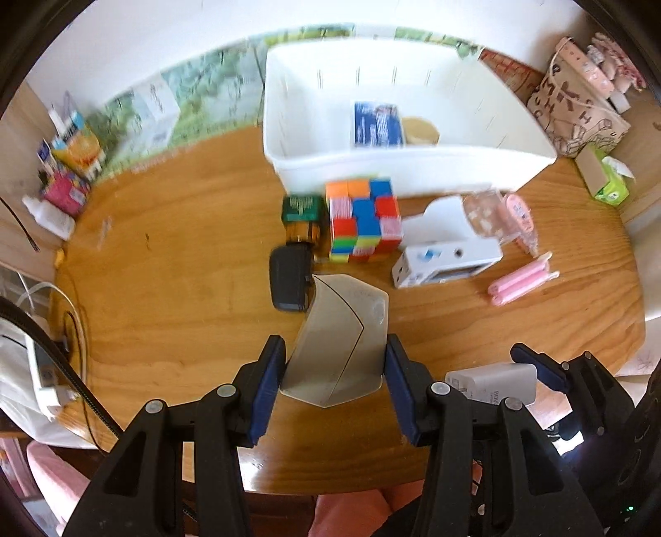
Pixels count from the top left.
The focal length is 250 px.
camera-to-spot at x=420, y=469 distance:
18 centimeters
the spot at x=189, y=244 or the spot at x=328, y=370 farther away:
The spot at x=189, y=244
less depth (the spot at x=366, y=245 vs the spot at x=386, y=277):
The spot at x=366, y=245
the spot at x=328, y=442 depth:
19 centimeters
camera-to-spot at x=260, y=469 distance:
18 centimeters
